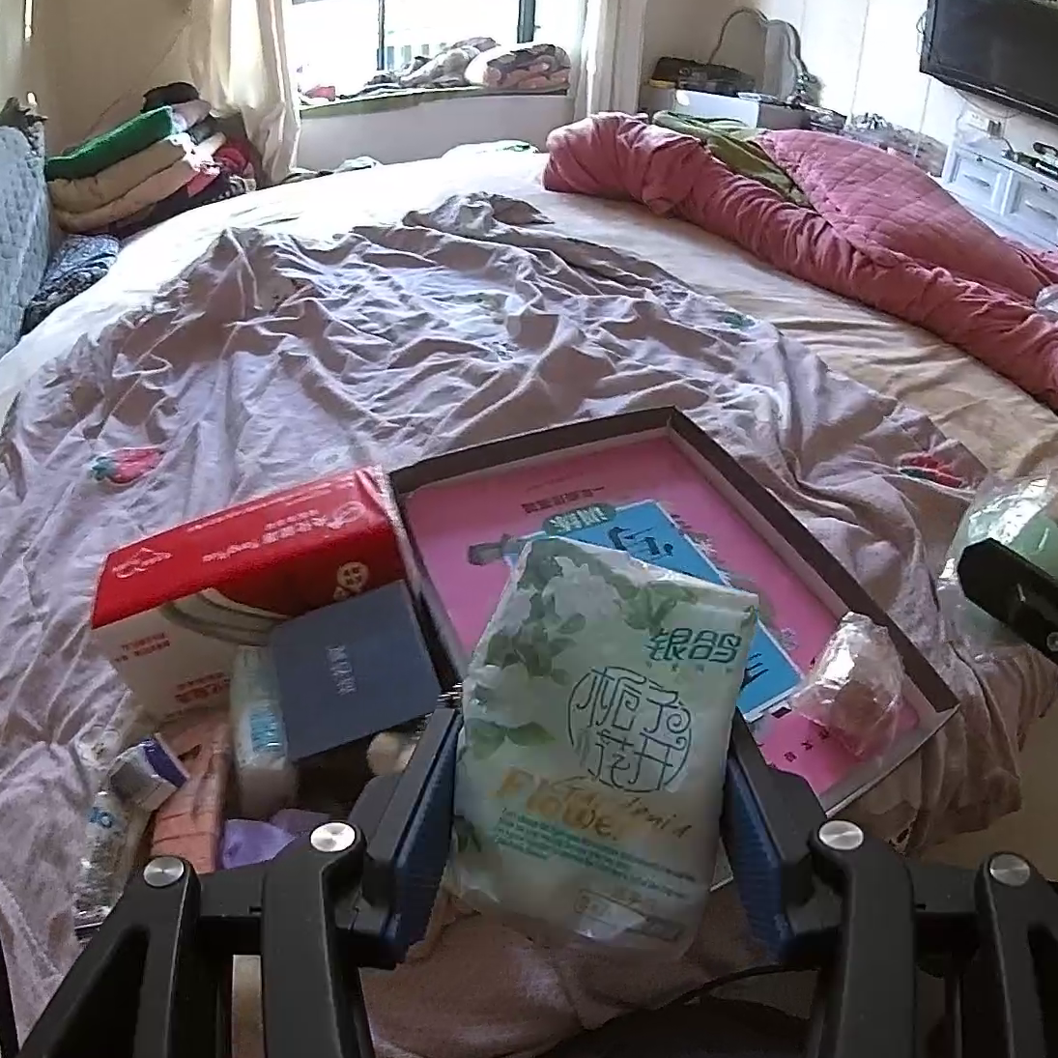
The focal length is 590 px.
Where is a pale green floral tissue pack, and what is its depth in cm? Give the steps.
Location: (608, 663)
Edge pixels: (463, 721), (723, 766)
Apparent size = sqrt((723 - 463)^2 + (766 - 721)^2) = 264 px
Physical size: about 4.9 cm
Depth = focal length * physical size / apparent size = 590 * 4.9 / 264 = 11.0 cm
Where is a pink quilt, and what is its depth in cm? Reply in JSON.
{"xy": [887, 240], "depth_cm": 72.1}
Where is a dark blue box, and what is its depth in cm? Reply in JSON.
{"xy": [351, 663], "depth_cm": 24.5}
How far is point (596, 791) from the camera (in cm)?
10.0
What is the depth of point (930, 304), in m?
0.685
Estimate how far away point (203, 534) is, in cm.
26.4
